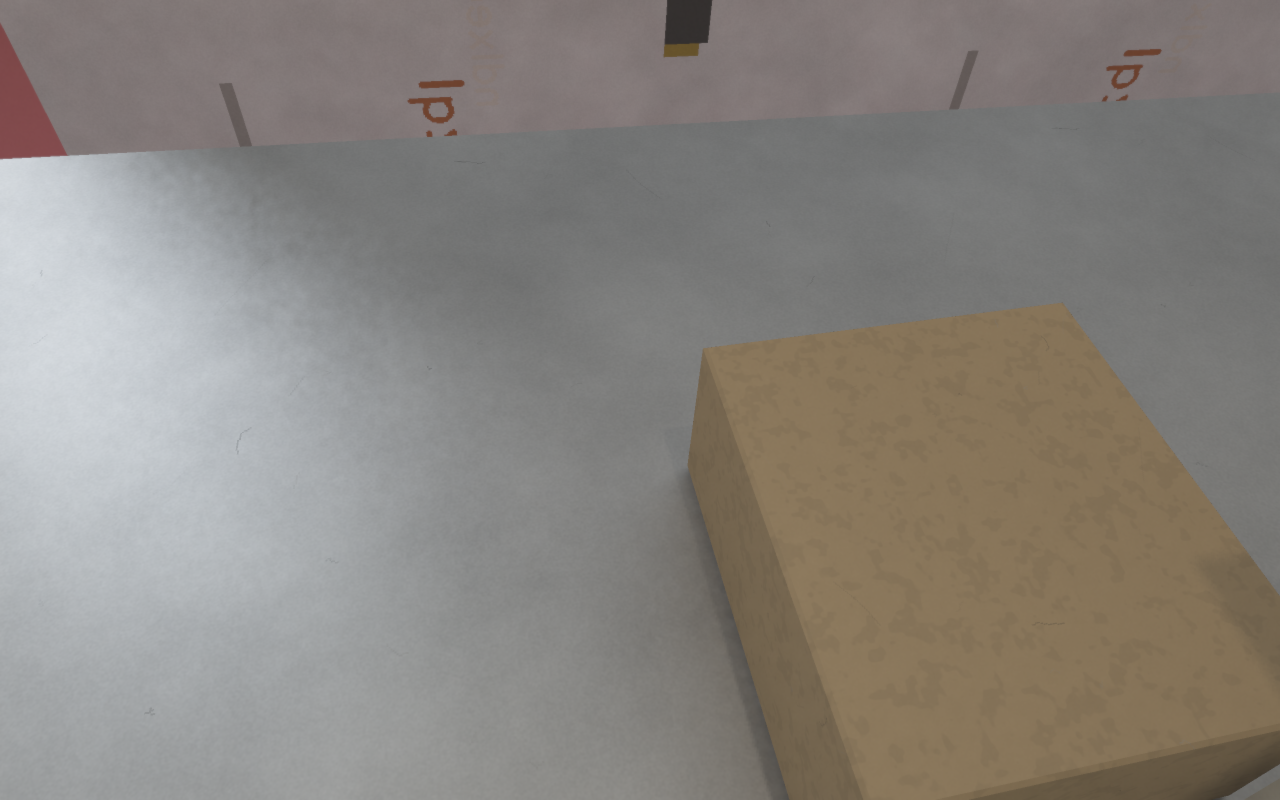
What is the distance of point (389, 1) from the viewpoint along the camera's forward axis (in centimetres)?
38.4

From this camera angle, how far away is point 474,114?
430mm

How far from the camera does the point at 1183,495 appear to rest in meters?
0.173

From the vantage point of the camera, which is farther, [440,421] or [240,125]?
[240,125]

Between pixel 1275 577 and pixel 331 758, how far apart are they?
0.212 metres

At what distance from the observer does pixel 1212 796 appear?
175mm

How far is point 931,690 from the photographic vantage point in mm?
145

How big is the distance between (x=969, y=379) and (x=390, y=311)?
15.6 cm

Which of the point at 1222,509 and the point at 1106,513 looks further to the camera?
the point at 1222,509

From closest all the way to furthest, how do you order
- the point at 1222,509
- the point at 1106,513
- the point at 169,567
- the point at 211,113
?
the point at 1106,513 → the point at 169,567 → the point at 1222,509 → the point at 211,113

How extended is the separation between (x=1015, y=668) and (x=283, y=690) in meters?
0.139

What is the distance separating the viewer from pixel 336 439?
0.227 meters

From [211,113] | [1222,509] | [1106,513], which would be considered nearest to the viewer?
[1106,513]

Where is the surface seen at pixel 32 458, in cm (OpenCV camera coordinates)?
(-14.6, 1.4, 22.0)

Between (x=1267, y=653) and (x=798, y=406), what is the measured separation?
0.089 meters

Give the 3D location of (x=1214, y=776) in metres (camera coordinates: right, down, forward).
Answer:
(0.101, 0.066, 0.161)

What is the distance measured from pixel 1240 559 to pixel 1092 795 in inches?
2.00

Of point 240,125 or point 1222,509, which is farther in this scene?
point 240,125

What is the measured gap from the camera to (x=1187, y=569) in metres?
0.162

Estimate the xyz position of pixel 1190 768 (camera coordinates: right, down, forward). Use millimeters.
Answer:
(91, 61, 152)

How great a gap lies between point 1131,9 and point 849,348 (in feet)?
1.184

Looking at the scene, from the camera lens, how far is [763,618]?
6.91 inches

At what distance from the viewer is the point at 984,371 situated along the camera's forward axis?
0.630ft
